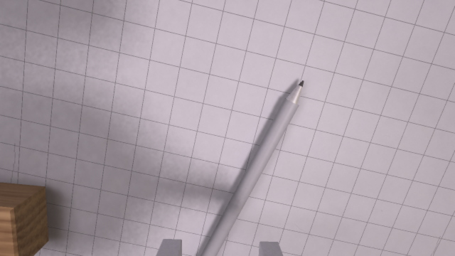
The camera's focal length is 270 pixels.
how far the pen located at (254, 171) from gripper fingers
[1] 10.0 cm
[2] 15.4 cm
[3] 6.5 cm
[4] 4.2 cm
4
